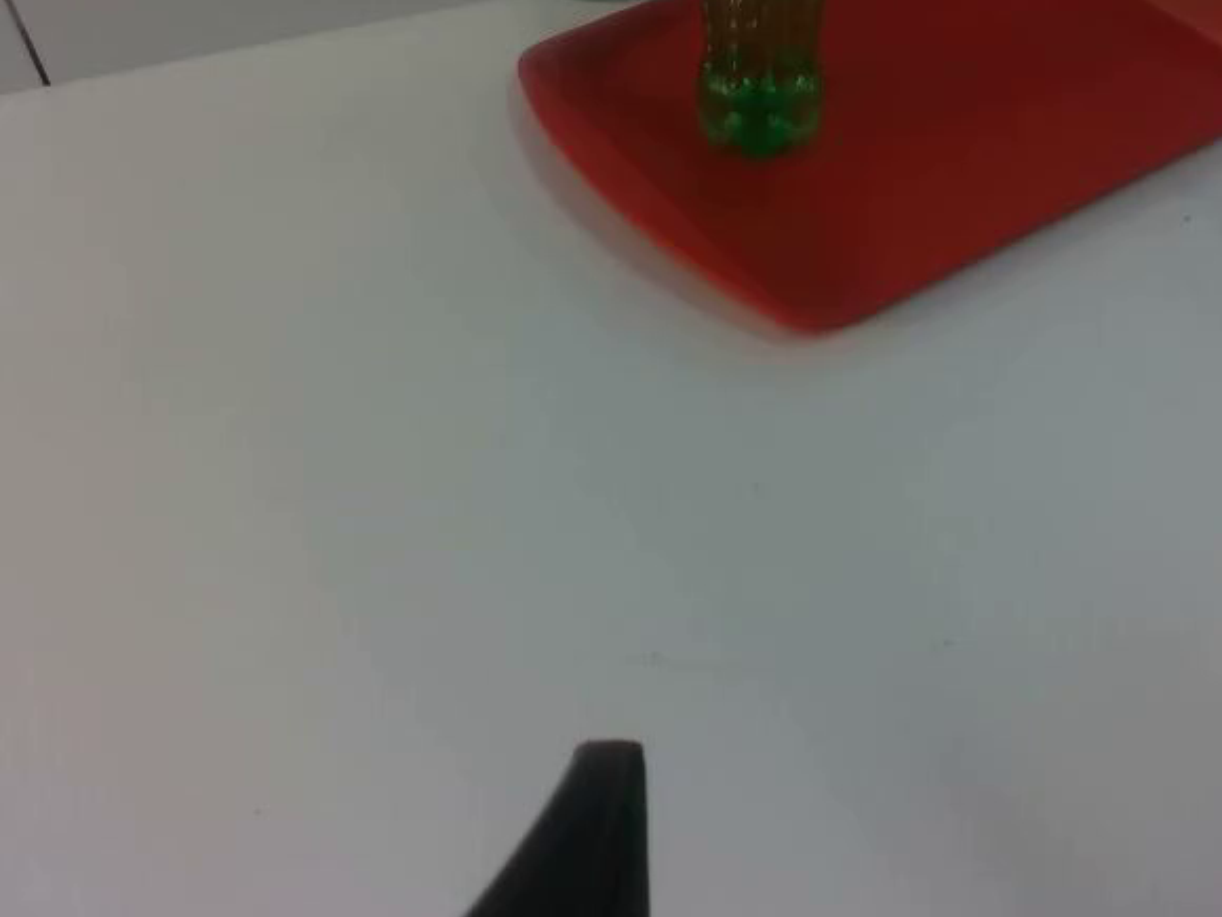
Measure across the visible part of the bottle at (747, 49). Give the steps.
True size ~ 5.2 cm
Edge pixels: (704, 49), (816, 49)
Size in the image = 816 - 704 = 112 px
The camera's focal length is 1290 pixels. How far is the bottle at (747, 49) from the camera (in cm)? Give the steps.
Distance = focal length * true size / size in the image = 1290 * 5.2 / 112 = 59.9 cm
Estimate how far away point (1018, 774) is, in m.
0.43
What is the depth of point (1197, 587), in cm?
47.9
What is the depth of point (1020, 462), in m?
0.52
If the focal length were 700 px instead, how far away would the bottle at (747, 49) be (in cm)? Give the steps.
Distance = focal length * true size / size in the image = 700 * 5.2 / 112 = 32.5 cm
